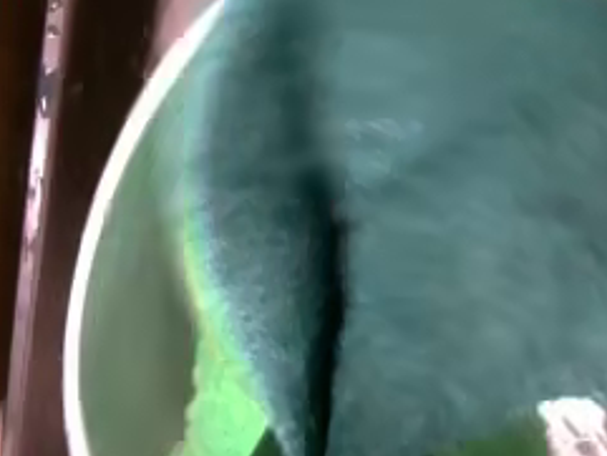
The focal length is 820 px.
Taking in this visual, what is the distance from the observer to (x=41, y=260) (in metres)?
0.158

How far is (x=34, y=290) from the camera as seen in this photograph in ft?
0.531

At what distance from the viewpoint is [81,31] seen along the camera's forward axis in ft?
0.440

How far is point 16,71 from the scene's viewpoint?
15.4cm

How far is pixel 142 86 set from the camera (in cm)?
14.7

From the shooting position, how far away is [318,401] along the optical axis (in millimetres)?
77

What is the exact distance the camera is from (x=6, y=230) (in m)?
0.173

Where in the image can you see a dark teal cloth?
(522, 195)

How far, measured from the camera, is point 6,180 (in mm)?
166
